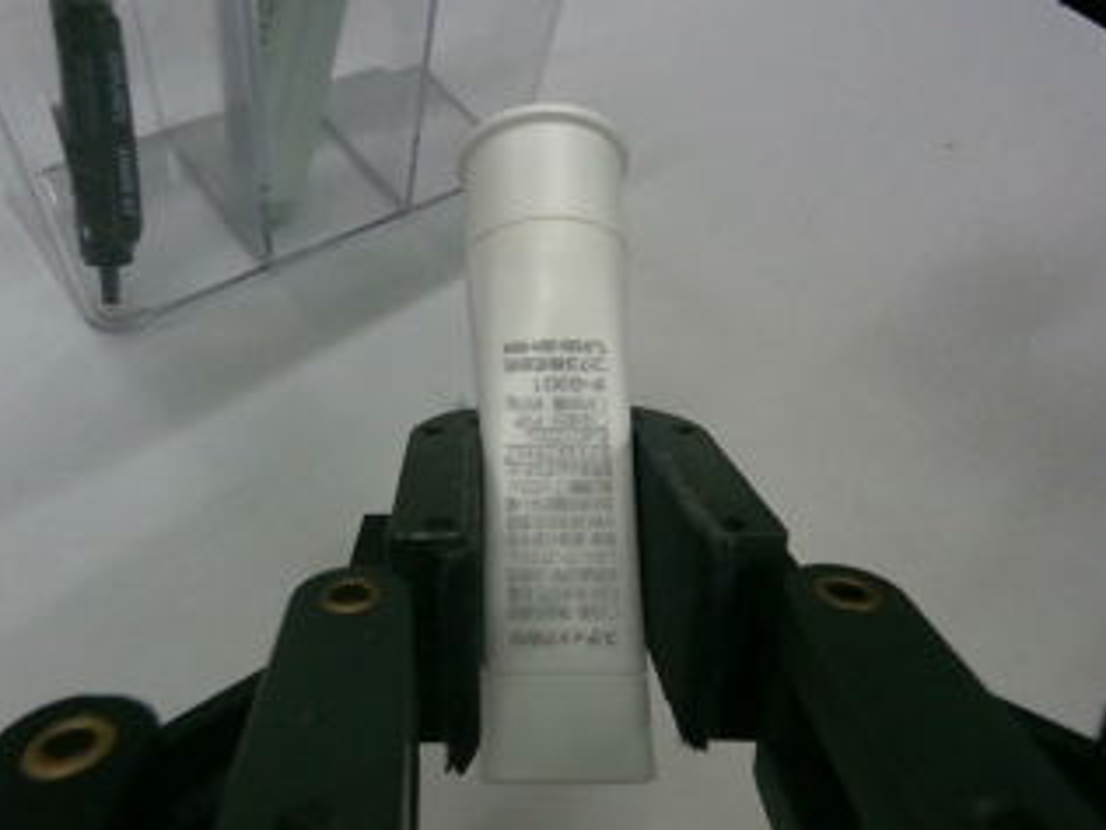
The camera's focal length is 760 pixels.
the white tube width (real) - 0.016 m
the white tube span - 0.077 m
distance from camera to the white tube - 0.083 m
